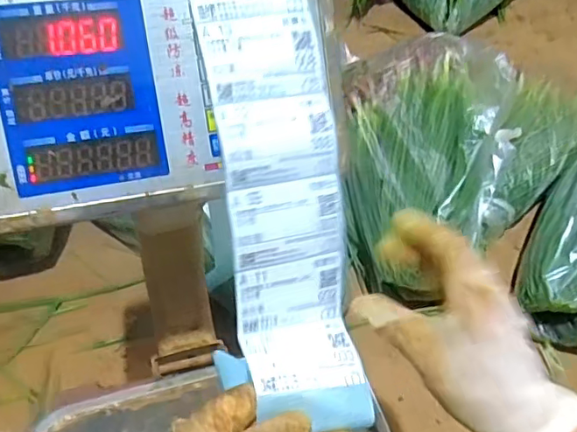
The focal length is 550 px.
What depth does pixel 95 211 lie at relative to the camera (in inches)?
13.55

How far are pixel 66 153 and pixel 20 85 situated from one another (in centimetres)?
4.6

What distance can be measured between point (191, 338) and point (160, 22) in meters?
0.333

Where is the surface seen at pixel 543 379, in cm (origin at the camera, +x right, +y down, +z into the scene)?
(13.4, 8.6, 29.5)

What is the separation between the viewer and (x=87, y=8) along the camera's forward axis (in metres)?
0.321

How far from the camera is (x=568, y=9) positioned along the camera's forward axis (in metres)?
1.367

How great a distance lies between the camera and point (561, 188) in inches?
34.24

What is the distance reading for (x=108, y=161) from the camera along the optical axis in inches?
13.42

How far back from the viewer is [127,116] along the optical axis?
1.109ft

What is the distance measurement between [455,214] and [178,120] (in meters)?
0.489

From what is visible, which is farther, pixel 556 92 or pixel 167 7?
pixel 556 92

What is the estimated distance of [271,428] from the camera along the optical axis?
1.009 ft

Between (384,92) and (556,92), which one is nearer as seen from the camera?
(384,92)

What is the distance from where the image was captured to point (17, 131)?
32.1 cm

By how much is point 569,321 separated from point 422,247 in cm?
53.0

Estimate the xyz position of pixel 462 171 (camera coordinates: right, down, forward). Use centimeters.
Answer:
(22.9, -5.8, 73.0)

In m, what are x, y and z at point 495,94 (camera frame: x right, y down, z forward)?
(0.290, -0.172, 0.778)

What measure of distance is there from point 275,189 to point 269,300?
0.074 meters

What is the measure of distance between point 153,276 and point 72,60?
10.01 inches

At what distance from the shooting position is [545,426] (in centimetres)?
26.6

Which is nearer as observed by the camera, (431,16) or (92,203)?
(92,203)

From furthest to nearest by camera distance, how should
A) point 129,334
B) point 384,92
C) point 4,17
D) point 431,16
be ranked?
point 431,16, point 384,92, point 129,334, point 4,17

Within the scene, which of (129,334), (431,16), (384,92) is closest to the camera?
(129,334)
